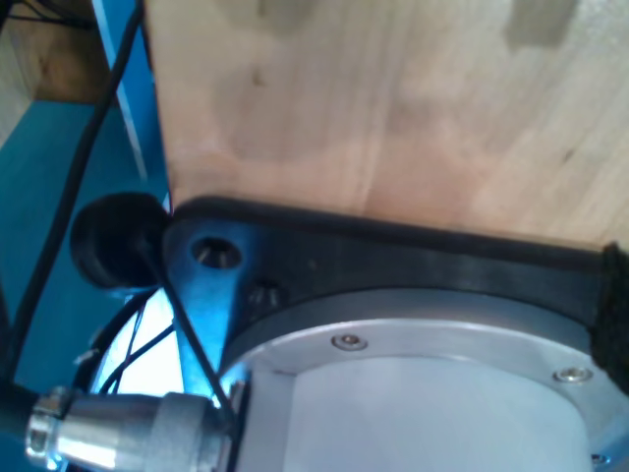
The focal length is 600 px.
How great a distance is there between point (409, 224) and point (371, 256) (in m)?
0.010

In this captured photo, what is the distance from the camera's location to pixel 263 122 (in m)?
0.107

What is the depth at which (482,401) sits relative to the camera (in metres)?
0.138

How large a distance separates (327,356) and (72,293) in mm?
1029

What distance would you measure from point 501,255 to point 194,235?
0.209 ft

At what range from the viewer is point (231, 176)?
0.118 metres

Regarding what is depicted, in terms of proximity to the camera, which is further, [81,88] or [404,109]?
[81,88]

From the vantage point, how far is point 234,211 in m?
0.122

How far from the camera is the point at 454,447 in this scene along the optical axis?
0.465 ft

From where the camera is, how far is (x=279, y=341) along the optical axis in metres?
0.140

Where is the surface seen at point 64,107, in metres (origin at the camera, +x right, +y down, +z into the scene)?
(-0.523, -0.279, 1.274)

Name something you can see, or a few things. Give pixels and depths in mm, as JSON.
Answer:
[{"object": "wooden board", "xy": [393, 109], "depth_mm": 102}]

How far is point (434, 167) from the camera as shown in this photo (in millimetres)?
111

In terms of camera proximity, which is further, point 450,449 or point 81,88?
point 81,88

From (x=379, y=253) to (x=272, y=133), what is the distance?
34 millimetres

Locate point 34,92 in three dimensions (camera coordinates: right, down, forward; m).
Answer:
(-0.584, -0.309, 1.273)

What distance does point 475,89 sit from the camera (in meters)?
0.098

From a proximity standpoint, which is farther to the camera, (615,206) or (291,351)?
(291,351)
